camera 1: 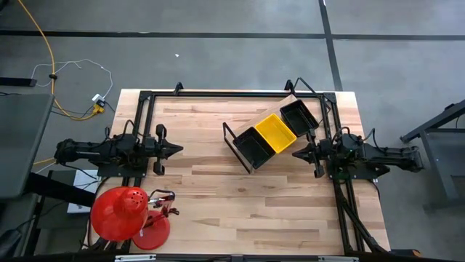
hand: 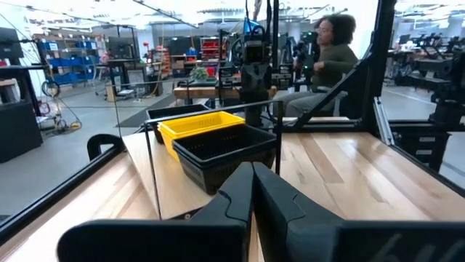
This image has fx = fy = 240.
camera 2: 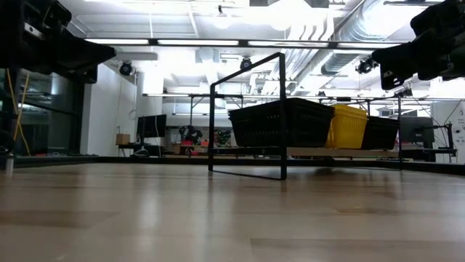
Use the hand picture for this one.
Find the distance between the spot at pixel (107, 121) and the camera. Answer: 3844mm.
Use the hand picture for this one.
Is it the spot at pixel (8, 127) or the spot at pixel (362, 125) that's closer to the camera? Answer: The spot at pixel (362, 125).
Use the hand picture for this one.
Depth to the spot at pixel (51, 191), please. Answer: 429mm.
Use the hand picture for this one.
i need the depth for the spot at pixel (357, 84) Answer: 738mm.
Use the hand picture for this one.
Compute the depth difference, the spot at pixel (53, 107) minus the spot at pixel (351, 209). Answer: 3648mm.
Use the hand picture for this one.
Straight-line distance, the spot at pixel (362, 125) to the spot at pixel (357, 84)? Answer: 131mm.
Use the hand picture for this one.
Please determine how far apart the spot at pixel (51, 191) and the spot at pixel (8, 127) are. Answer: 3044mm.
